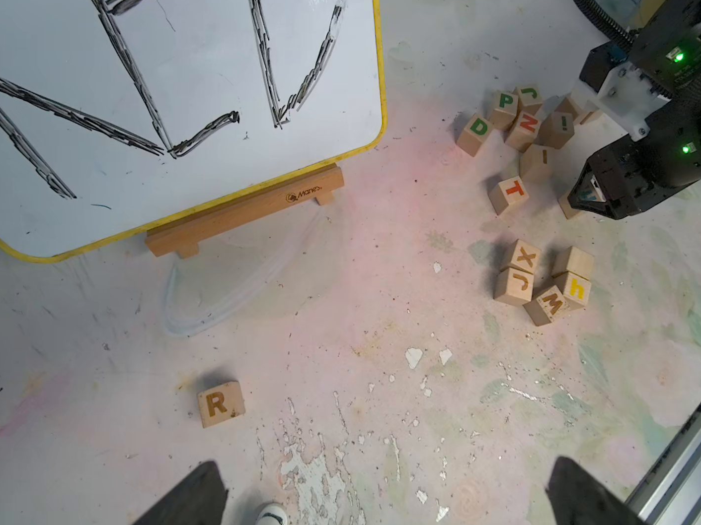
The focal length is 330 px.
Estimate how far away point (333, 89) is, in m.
0.299
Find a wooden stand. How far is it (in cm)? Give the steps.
Position in the image: (179, 237)
Edge pixels: (150, 250), (343, 180)
Size in pixels = sqrt((343 - 150)^2 + (250 - 180)^2) = 205 px
Real size: about 18.6 cm
Depth = focal length * real size / size in pixels = 330 * 18.6 / 205 = 29.9 cm
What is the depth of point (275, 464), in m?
0.319
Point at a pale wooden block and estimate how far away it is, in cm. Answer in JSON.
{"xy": [510, 194], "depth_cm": 38.5}
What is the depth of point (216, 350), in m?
0.337
